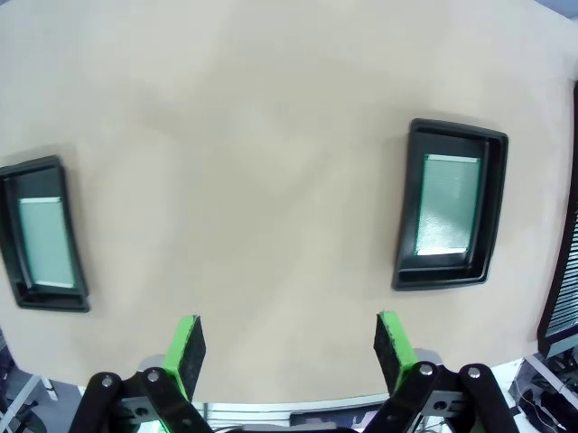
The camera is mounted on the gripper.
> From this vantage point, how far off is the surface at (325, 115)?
The surface at (325, 115) sits about 13.0 inches away.
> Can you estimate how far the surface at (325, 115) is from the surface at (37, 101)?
The distance is about 13.8 inches.
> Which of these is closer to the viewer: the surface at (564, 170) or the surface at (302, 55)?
The surface at (302, 55), I think.
